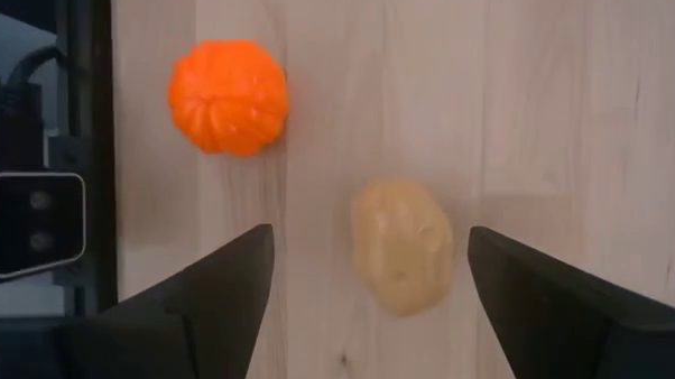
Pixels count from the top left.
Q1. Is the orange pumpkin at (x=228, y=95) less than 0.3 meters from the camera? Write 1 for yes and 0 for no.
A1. 1

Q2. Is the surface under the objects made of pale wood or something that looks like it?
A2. Yes, it looks like pale wood.

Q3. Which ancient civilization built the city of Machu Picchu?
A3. The Inca

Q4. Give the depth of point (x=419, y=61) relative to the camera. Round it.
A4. 0.18 meters.

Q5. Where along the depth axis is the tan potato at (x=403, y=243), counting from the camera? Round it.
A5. 0.15 meters.

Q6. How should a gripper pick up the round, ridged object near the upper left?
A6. Close the fingers gently around its opposite sides and lift it straight up so it doesn't roll away.

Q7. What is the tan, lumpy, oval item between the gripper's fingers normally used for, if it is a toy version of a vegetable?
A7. Pretend play, such as play cooking.

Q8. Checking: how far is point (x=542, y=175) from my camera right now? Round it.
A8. 0.17 meters.

